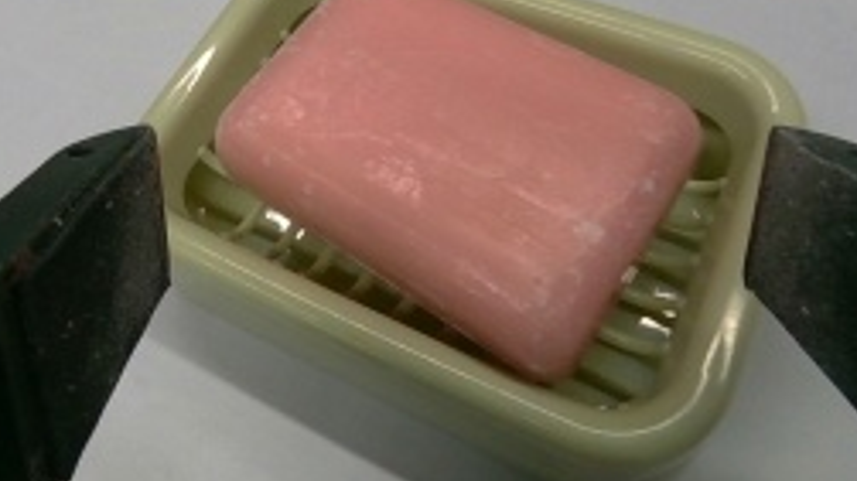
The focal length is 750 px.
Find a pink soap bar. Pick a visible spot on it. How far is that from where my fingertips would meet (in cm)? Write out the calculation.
Where the fingertips would meet: pixel (453, 182), depth ≈ 11.2 cm
Pink soap bar: pixel (452, 144), depth ≈ 12.6 cm
Forward = object depth − fingertip depth = 12.6 − 11.2 = 1.4 cm
Right of the fingertips ≈ 0.1 cm
Down from the fingertips ≈ -0.6 cm
Straight-line distance = √(forward² + right² + down²) = √(1.4² + 0.1² + (-0.6)²) = 1.5 cm
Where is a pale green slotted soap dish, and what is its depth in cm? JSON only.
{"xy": [609, 428], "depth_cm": 11.2}
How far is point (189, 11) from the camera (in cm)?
21.4
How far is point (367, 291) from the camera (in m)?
0.13
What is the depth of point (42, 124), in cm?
20.0
